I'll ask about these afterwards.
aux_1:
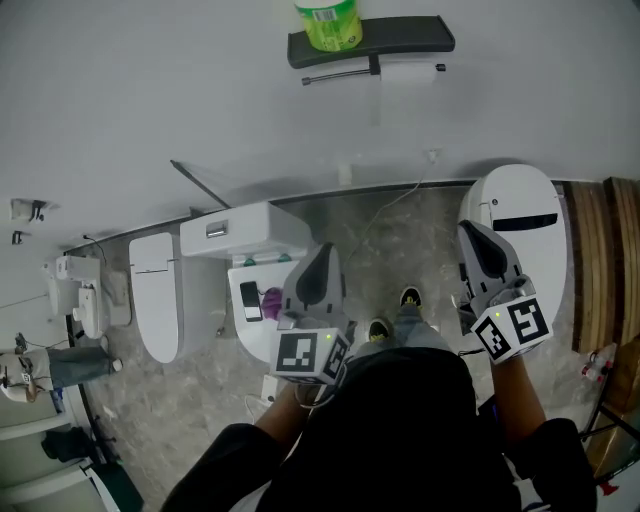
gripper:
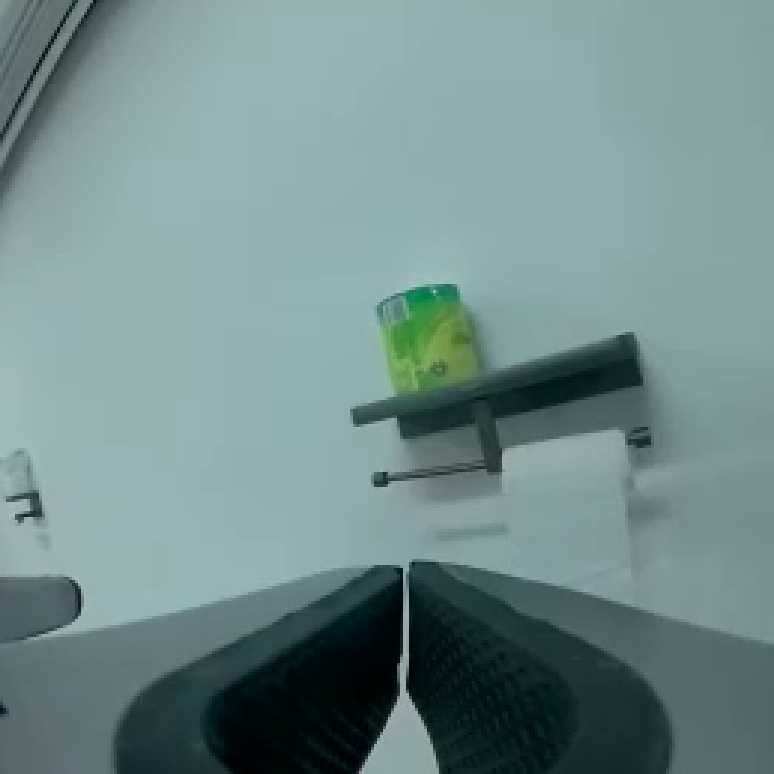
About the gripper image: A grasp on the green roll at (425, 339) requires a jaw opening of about 9.3 cm.
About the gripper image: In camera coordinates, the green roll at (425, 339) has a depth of 43.6 cm.
